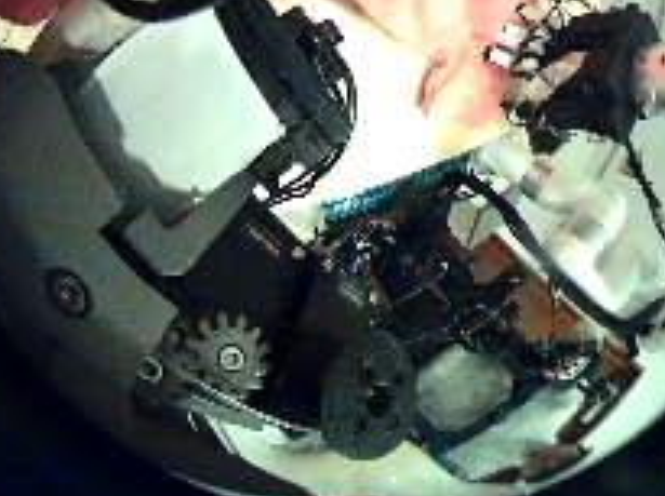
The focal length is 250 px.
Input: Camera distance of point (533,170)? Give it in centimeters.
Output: 36.3 cm
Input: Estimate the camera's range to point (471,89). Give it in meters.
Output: 0.258 m
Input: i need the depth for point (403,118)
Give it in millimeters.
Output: 266 mm
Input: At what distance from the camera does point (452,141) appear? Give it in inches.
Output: 13.2 in
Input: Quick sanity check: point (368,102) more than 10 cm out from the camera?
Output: Yes
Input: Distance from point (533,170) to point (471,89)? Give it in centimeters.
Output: 22.0 cm
